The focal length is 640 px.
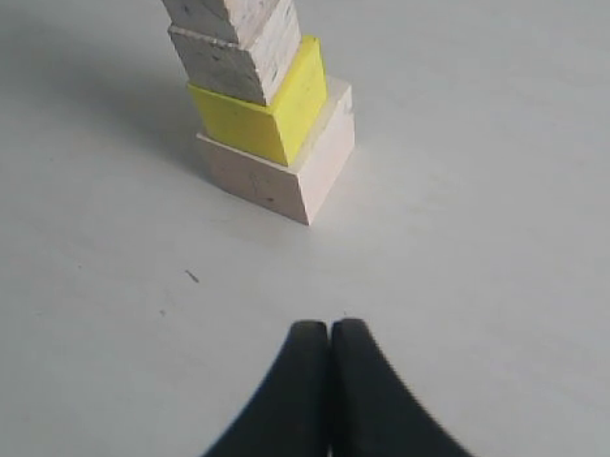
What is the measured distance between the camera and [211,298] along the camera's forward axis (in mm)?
465

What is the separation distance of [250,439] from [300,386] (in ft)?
0.05

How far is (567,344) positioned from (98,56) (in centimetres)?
45.1

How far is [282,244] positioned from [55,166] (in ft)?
0.67

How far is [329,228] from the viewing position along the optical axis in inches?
18.72

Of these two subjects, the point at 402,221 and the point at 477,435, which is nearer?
the point at 477,435

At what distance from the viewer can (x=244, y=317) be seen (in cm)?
45.6

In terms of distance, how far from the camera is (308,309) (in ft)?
1.48

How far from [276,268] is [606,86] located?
0.965 ft

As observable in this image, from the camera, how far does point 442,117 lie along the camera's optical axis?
0.50m

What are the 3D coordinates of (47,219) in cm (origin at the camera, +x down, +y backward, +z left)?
(-0.8, -51.1, 20.1)

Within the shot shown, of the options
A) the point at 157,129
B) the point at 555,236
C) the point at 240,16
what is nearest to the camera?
the point at 240,16

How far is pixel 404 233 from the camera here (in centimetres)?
46.6

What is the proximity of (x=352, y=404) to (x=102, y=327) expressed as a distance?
0.41m

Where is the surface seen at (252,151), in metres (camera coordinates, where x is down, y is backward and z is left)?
(-0.050, -0.415, 0.034)

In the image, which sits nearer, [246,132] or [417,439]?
[417,439]

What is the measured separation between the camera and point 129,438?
1.416 feet

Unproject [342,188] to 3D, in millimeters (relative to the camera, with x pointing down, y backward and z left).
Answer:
(-31, -489, -28)

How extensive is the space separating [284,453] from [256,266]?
15.58 inches

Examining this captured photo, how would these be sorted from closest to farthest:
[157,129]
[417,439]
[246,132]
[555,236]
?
[417,439]
[246,132]
[555,236]
[157,129]

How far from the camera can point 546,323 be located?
0.43 metres

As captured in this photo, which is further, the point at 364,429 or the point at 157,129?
the point at 157,129

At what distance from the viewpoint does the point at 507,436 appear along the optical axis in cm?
40.1
